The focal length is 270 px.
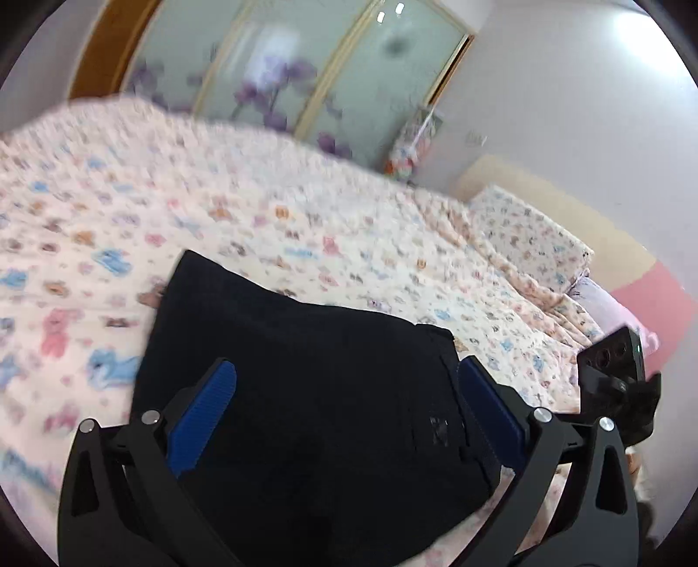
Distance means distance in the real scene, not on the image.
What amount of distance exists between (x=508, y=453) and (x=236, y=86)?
84.89 inches

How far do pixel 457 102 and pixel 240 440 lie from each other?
7.765 feet

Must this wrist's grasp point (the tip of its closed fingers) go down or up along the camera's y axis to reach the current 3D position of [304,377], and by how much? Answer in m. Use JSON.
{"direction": "down", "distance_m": 0.032}

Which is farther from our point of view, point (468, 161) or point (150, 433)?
point (468, 161)

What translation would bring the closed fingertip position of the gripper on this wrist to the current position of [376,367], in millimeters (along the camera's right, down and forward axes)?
(24, 34, 87)

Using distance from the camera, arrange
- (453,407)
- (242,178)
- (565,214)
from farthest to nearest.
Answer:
(565,214)
(242,178)
(453,407)

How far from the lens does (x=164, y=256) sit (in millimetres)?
237

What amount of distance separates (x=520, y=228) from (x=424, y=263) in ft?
2.35

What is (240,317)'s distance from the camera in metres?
0.20

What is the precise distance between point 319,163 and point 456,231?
62.5 cm

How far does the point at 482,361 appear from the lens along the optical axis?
364 millimetres

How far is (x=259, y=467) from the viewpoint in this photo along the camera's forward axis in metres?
0.12

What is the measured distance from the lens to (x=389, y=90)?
5.677ft

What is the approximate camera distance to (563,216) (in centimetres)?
87.5

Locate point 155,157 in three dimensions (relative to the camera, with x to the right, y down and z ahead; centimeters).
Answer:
(-40.5, -26.8, 40.5)

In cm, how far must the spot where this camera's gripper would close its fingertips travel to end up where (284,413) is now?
7.0

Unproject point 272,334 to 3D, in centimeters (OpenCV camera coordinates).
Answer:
(-5.8, 3.8, 19.9)

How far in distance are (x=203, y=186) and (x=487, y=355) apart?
557mm

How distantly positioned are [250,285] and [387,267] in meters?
0.29

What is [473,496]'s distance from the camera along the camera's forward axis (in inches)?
5.77

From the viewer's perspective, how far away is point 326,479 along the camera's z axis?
0.438 feet

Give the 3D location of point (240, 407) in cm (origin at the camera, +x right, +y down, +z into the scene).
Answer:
(-6.9, 7.8, 14.8)

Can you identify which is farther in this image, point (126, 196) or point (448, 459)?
point (126, 196)

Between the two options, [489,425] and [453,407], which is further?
[453,407]

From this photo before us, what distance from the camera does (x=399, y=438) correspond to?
0.17m

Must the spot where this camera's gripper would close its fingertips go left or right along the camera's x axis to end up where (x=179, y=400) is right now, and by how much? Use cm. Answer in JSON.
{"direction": "left", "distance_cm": 5.7}

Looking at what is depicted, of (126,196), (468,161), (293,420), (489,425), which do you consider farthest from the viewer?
(468,161)
